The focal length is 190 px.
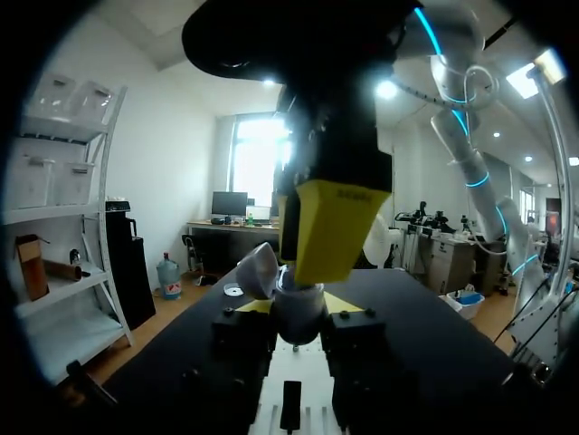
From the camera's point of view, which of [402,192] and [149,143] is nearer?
[149,143]

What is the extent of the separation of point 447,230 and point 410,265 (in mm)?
685

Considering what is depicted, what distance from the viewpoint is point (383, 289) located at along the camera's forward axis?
52.1 cm

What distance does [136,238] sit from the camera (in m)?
1.095

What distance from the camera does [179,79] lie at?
149.1 cm

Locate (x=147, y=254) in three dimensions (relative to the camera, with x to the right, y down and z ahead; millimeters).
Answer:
(-1652, 354, 1576)

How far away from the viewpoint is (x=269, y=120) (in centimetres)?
281.3

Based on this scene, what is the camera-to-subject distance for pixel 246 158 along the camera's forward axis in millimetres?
2957

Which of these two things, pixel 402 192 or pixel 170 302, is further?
pixel 402 192

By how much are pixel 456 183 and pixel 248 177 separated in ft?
11.327

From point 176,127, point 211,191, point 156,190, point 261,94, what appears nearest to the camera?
point 156,190

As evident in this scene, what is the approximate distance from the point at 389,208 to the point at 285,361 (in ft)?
9.857

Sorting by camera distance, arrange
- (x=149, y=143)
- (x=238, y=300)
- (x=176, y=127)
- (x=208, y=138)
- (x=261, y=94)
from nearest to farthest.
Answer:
(x=238, y=300) → (x=149, y=143) → (x=176, y=127) → (x=261, y=94) → (x=208, y=138)

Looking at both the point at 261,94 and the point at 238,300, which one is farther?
the point at 261,94

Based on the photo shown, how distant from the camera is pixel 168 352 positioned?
0.681 feet

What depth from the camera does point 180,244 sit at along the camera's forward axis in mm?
2203

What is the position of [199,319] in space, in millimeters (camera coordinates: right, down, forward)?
(-214, 212, 334)

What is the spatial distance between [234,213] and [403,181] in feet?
8.711

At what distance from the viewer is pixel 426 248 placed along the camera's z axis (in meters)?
1.800

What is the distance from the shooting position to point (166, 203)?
6.162 feet

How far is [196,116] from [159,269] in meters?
2.124

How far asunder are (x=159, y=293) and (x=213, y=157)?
7.373 ft

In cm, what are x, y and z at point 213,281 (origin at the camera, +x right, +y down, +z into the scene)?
(-106.9, 75.5, 216.9)
